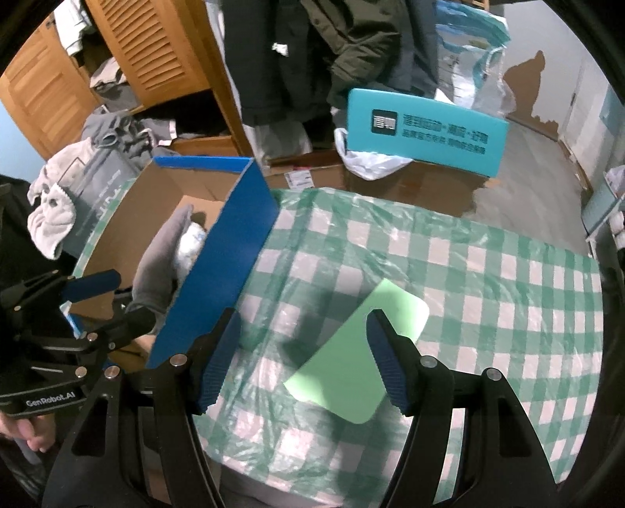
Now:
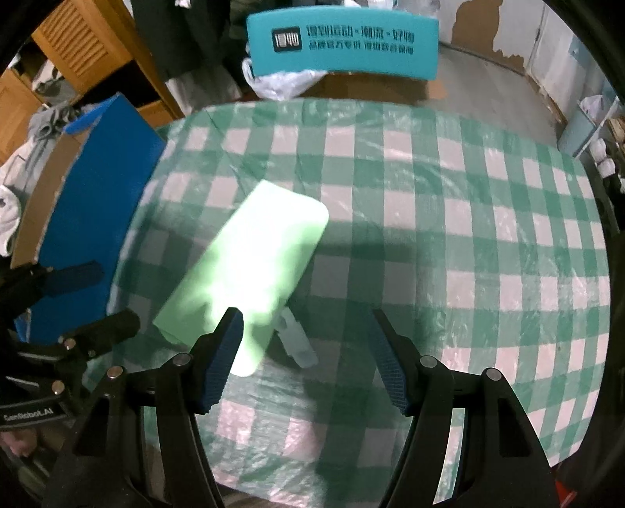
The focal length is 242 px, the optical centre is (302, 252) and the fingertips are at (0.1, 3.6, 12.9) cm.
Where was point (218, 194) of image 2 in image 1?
[345, 281]
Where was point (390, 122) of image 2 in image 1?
[473, 239]
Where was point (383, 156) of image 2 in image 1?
[466, 267]
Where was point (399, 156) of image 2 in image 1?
[476, 268]
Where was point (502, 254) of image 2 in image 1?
[529, 340]
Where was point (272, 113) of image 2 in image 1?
[388, 215]
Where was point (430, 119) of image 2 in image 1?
[500, 238]
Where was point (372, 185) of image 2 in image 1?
[458, 290]
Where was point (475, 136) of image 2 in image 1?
[526, 251]
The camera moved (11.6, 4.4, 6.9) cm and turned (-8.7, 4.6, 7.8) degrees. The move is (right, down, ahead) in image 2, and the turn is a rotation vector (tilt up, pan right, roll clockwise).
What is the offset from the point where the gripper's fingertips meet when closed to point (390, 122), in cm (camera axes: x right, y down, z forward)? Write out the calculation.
In image 1: (473, 239)
Lens distortion: too large to triangulate
Depth by eye ≈ 21.3 cm
Right of the camera ≈ 9.1 cm
Down from the camera ≈ -13.6 cm
From the fingertips = (right, down, depth) - fingertips = (9.1, -13.6, 21.3) - (0.1, 3.6, 12.9) = (9.0, -17.2, 8.4) cm
Between the fingers? no
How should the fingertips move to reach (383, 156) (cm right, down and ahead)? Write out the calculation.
In image 1: (466, 267)
Lens distortion: too large to triangulate
Depth by eye ≈ 21.4 cm
Right of the camera ≈ 7.9 cm
Down from the camera ≈ -9.4 cm
From the fingertips = (right, down, depth) - fingertips = (7.9, -9.4, 21.4) - (0.1, 3.6, 12.9) = (7.8, -13.0, 8.5) cm
Between the fingers? no
